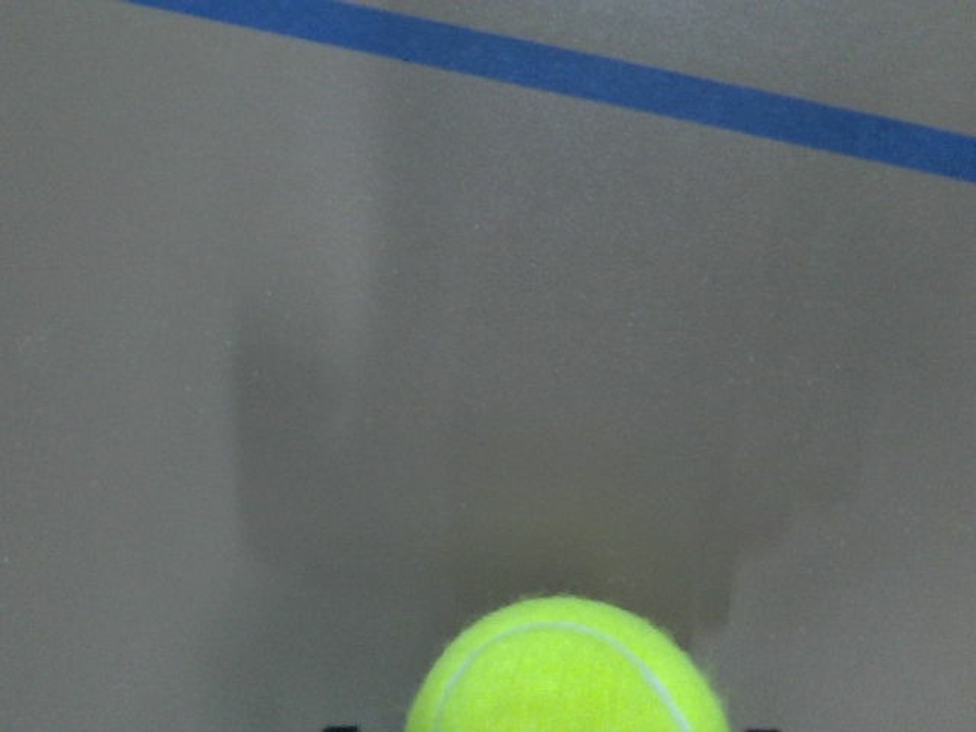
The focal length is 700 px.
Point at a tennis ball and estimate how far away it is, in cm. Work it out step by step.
Pixel: (546, 664)
Edges: (435, 664), (693, 664)
Size in pixels = 693 - 435 = 258 px
Real size ≈ 5.3 cm
Depth = focal length × real size / size in pixels = 700 × 5.3 / 258 = 14.4 cm
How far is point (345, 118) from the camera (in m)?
0.17
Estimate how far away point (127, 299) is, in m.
0.17
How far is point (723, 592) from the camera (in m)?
0.18
